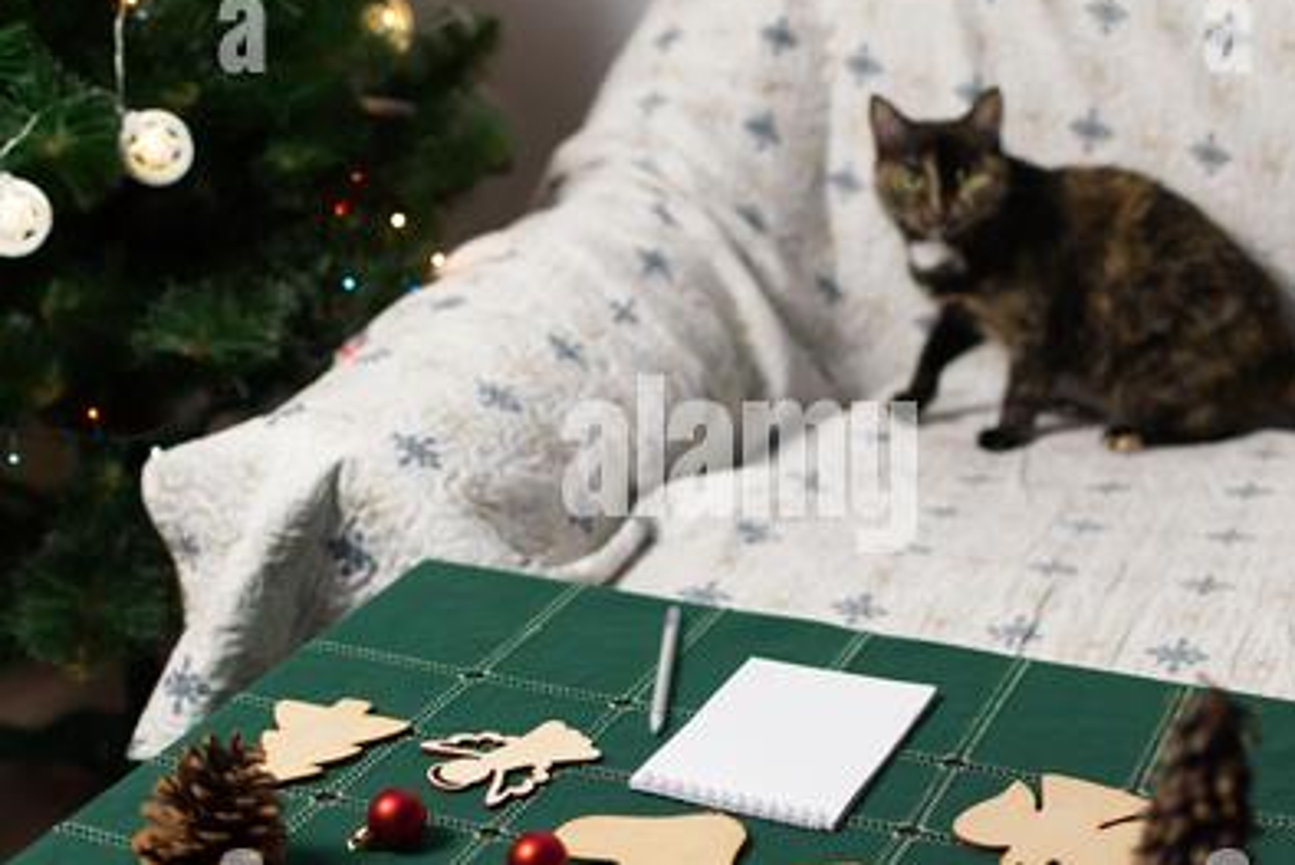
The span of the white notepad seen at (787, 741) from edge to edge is 12 centimetres.
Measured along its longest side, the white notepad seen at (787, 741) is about 22 centimetres.
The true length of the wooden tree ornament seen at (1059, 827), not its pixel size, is 12 centimetres.
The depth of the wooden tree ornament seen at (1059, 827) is 177 centimetres.
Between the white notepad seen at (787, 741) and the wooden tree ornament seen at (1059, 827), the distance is 22 centimetres.
